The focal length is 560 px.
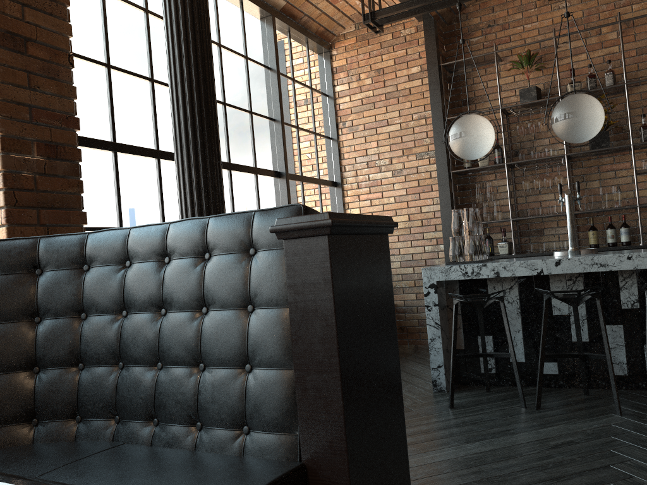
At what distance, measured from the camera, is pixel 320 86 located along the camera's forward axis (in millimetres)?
6398

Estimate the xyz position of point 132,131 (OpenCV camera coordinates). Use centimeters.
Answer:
(-130, -76, 381)

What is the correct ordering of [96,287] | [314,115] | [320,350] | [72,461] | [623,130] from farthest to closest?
[314,115] > [623,130] > [96,287] > [72,461] > [320,350]

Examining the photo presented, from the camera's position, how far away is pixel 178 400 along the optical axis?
1.73 m

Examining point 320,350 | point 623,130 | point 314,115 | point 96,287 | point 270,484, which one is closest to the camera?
point 270,484

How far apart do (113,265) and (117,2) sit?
258 cm

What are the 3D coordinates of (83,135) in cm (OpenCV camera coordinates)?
(-148, -66, 345)

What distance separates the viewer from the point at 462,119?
13.6 feet

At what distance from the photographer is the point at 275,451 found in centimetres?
154

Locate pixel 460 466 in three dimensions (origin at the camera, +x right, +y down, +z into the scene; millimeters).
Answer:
(645, 1056, 2642)

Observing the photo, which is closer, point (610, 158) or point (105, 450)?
point (105, 450)

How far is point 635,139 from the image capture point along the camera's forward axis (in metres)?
5.47

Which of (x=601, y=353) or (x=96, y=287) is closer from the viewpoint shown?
(x=96, y=287)

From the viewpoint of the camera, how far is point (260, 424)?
158 cm

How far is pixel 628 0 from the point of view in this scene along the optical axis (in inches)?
216

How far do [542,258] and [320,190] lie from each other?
2840 millimetres

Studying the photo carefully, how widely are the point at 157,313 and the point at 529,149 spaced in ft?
16.5

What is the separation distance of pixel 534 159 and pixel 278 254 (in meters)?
4.57

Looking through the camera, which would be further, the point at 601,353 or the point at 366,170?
the point at 366,170

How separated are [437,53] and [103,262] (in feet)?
16.1

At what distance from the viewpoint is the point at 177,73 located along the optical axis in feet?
7.92

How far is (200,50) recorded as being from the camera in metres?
2.42

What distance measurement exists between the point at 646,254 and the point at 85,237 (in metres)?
3.15
